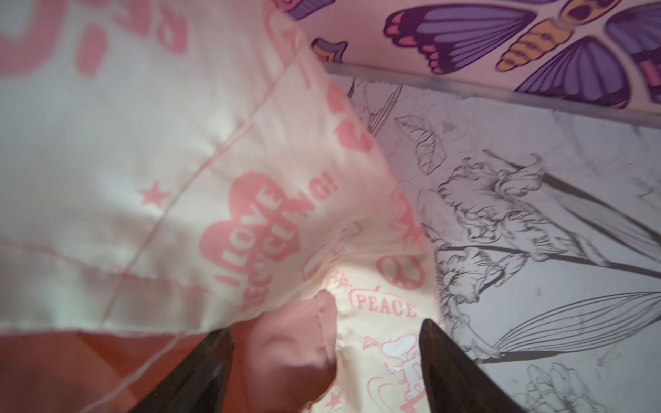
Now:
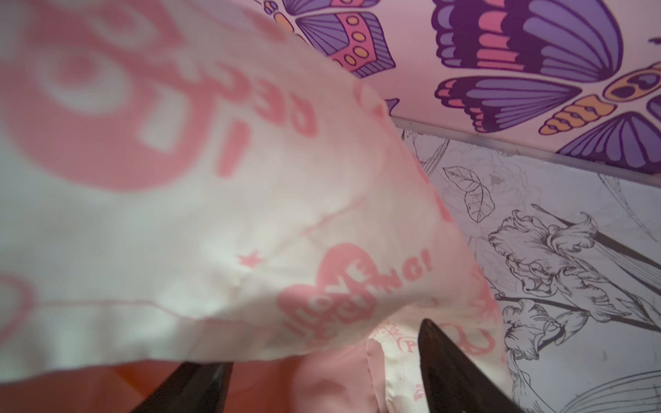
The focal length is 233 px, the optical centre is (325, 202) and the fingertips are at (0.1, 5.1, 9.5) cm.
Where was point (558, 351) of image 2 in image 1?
[497, 292]
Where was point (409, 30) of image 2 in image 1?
out of view
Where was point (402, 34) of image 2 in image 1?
out of view
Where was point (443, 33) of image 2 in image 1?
out of view
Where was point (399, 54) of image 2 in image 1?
out of view
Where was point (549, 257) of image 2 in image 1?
[496, 203]
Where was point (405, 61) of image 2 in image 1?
out of view
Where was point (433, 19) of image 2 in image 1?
out of view
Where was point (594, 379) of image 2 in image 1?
[527, 313]
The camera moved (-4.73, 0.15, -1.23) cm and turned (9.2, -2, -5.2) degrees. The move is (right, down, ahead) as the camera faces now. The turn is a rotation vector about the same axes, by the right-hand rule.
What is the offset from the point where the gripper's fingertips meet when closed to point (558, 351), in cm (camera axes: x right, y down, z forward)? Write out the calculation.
In image 1: (497, 292)
Lens distortion: small
Without the rotation = (497, 292) rotated by (-9.2, 2, 5.2) degrees = (514, 360)
Parallax in x = 514 - 558 = -44 px
Pixels from centre = 514 - 325 = 189 px
Depth = (focal length * move right - pixels from centre * move ahead) / parallax = (233 * (-4.73) - 189 * (-1.23)) / (-44) = (-1102.09 - (-232.47)) / (-44) = -869.62 / (-44) = 19.8 cm
Right of the camera: about 19.9 cm
Down from the camera: about 11.9 cm
From the fingertips = (right, down, depth) - fingertips = (19.9, 11.9, 19.8) - (0.1, 5.1, 9.5) = (19.8, 6.8, 10.3) cm
Between the fingers? no
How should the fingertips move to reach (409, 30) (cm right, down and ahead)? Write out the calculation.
In image 1: out of view, so can't triangulate
Depth: about 23.0 cm
Right of the camera: about 8.3 cm
Down from the camera: about -15.9 cm
From the fingertips = (right, down, depth) - fingertips = (8.3, -15.9, 23.0) - (0.1, 5.1, 9.5) = (8.2, -21.0, 13.5) cm
Between the fingers? no
